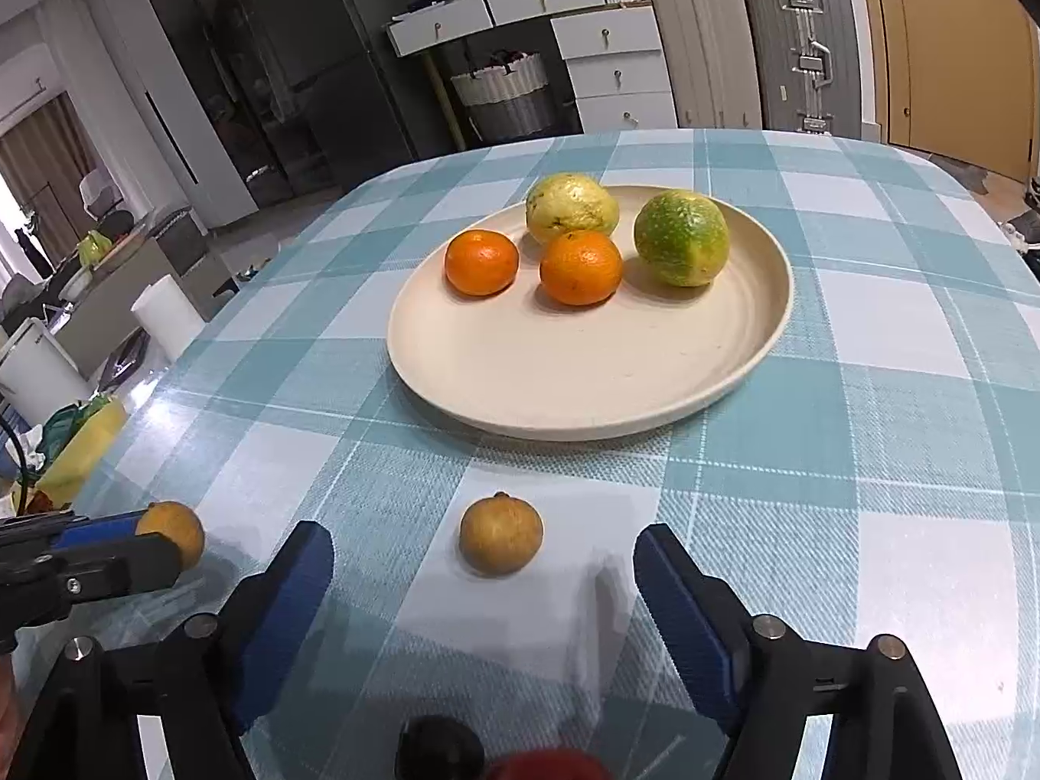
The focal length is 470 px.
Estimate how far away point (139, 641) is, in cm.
17.3
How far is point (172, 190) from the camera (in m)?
2.497
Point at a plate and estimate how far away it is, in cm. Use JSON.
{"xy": [517, 363], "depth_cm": 21.6}
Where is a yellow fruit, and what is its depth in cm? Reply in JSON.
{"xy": [500, 530], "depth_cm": 14.0}
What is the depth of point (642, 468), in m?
0.163
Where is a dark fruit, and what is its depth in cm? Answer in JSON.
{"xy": [441, 758], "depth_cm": 9.9}
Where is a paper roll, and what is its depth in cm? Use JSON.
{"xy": [164, 308], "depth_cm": 49.8}
